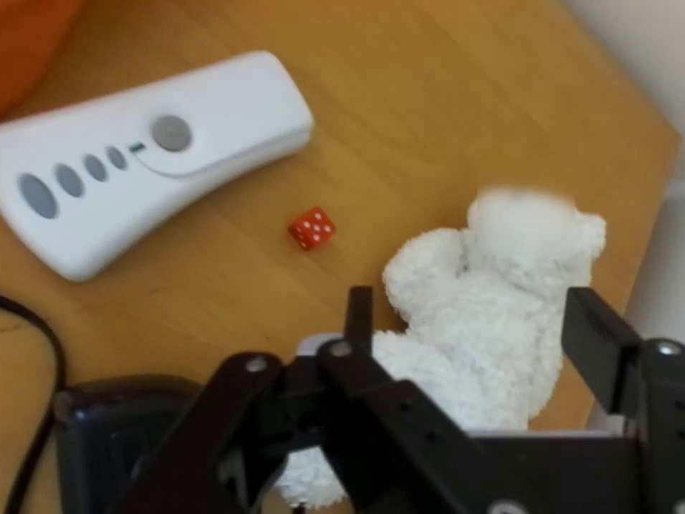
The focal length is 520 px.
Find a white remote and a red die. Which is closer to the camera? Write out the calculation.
White remote: at (145, 157), depth ≈ 20.2 cm
Red die: at (311, 228), depth ≈ 25.2 cm
Comparison: 20.2 < 25.2
Answer: white remote
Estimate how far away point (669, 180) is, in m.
0.42
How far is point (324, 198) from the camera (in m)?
0.27
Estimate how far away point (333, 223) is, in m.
0.27
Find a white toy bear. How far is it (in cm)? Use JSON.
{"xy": [495, 329], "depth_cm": 24.1}
